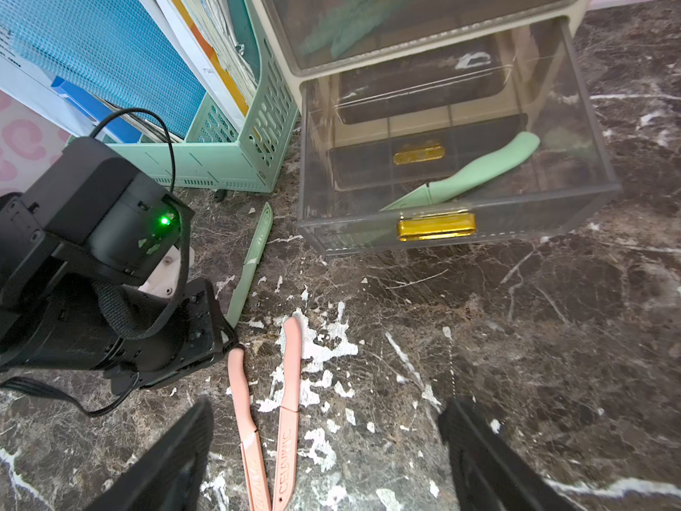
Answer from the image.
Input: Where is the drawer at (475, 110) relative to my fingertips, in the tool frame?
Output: Move 13.0 cm right, 8.2 cm up and 22.0 cm forward.
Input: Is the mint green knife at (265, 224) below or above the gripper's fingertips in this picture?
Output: The mint green knife at (265, 224) appears above the gripper's fingertips in the picture.
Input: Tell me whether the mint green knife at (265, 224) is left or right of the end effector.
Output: Confirmed: left.
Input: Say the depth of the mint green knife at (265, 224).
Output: Its depth is about 38.1 cm.
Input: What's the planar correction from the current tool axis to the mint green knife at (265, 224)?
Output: Shift 8.3 cm left and 4.7 cm down.
